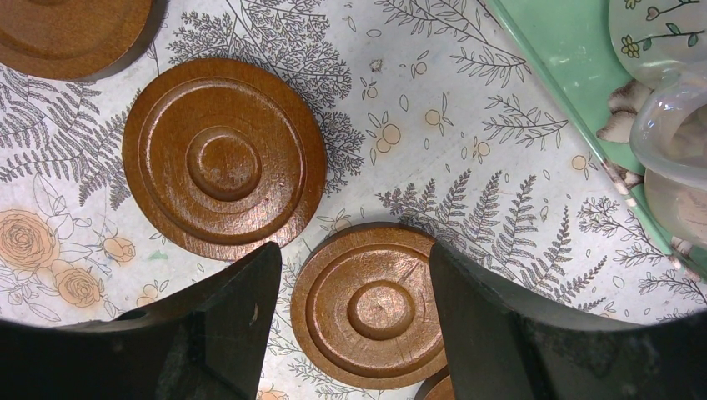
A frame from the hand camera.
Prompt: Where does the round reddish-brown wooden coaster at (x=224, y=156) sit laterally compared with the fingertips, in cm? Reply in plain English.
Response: To line the gripper up with the round reddish-brown wooden coaster at (x=224, y=156), it needs to move 7.2 cm to the left.

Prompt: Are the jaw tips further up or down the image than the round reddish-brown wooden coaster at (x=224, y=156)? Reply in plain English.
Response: The jaw tips are further down in the image.

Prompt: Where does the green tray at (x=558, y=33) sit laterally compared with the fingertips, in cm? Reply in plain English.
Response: To line the gripper up with the green tray at (x=558, y=33), it needs to move 10.3 cm to the right.

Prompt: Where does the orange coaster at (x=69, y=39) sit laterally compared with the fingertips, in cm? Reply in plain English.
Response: To line the gripper up with the orange coaster at (x=69, y=39), it needs to move 14.2 cm to the left.

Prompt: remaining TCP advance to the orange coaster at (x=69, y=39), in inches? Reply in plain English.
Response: The forward distance from the fingertips along the gripper's axis to the orange coaster at (x=69, y=39) is 3.7 in.

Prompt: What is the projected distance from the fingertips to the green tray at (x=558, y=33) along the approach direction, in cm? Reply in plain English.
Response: Measured along the approach axis, the fingertips are short of the green tray at (x=558, y=33) by 10.2 cm.

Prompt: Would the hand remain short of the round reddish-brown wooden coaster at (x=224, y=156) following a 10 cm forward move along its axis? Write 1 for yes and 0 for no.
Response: 0

